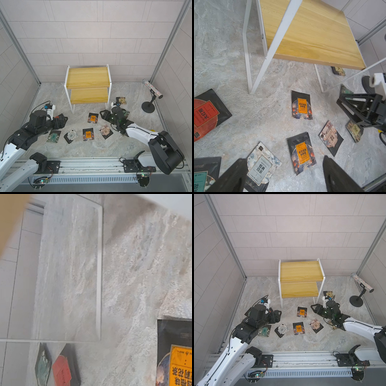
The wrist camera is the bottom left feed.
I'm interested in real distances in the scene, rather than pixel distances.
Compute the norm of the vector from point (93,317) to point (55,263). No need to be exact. 10in
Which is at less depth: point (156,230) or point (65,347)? point (156,230)
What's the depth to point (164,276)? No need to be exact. 10in
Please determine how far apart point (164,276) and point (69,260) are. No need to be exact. 12in
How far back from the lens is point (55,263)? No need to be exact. 24in
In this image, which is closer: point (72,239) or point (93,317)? point (93,317)
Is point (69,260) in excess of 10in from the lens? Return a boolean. true
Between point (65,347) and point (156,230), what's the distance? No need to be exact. 11in
